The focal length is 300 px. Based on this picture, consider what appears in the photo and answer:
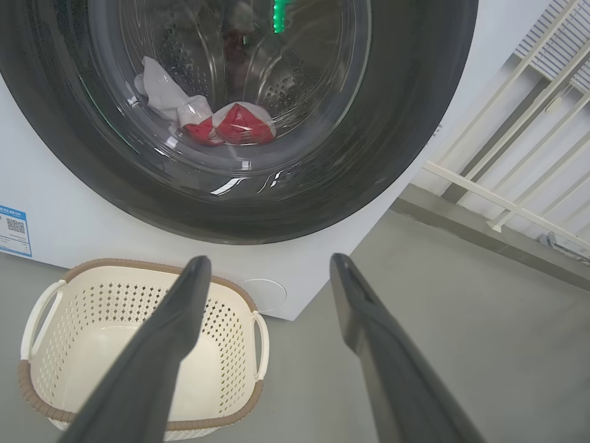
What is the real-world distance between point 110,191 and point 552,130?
5.318 ft

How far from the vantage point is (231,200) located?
1.310 ft

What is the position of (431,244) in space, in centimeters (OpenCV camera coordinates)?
(55.2, 9.5, 129.1)

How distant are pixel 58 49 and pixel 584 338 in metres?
1.843

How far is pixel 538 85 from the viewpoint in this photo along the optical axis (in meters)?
1.224

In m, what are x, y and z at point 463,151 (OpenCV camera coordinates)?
(0.755, -0.316, 1.419)

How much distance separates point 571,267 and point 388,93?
1.869 meters

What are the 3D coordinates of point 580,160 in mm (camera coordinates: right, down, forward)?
(1237, -266, 1363)

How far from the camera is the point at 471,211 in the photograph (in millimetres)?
1584

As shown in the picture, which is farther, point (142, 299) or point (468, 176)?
point (468, 176)

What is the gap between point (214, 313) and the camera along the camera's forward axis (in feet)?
1.739

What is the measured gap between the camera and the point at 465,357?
87.5cm

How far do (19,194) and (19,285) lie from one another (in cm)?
18.6

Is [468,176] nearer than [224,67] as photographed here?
No

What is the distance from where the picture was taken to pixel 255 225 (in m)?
0.412

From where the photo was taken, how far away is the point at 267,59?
42.1 cm

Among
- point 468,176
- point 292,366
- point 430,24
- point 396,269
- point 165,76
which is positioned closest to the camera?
point 430,24

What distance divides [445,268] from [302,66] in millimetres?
1037

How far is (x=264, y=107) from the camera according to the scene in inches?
17.99

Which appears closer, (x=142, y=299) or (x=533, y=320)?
(x=142, y=299)

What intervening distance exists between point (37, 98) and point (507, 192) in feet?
5.727

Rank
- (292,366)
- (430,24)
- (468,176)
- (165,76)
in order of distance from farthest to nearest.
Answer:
(468,176) → (292,366) → (165,76) → (430,24)

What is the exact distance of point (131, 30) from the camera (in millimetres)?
352
